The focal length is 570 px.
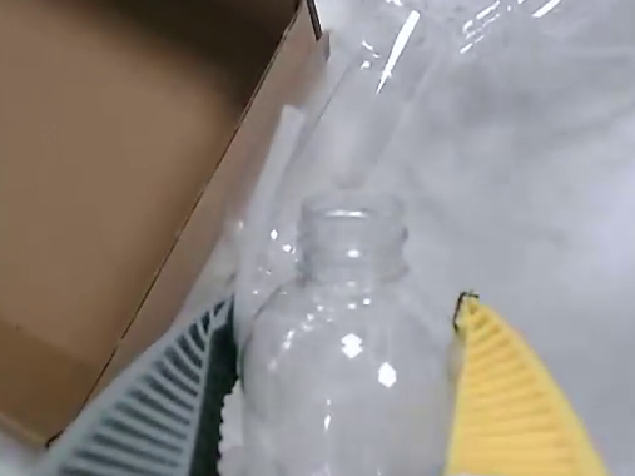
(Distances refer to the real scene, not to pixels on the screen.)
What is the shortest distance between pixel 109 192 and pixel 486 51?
0.14 meters

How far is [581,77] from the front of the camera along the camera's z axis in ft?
0.65

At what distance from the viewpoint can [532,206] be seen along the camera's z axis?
0.652ft

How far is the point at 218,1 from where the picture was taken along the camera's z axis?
0.652 ft

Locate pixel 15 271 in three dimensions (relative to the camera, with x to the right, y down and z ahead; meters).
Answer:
(-0.111, 0.012, 0.207)

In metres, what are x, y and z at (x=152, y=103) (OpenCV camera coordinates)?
(-0.060, -0.049, 0.204)

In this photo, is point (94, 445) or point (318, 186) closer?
point (94, 445)

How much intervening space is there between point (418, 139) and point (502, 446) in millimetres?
134

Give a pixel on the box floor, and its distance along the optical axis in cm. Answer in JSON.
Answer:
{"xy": [60, 148], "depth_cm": 20.5}

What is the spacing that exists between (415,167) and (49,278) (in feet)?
0.46

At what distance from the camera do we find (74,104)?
0.20m

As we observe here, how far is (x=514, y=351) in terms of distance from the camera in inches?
4.01

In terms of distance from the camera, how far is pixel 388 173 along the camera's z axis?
0.20 m

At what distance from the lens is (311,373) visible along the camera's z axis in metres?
0.10

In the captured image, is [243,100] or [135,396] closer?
[135,396]

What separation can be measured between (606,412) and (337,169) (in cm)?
12.4

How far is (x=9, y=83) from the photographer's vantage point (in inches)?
8.06
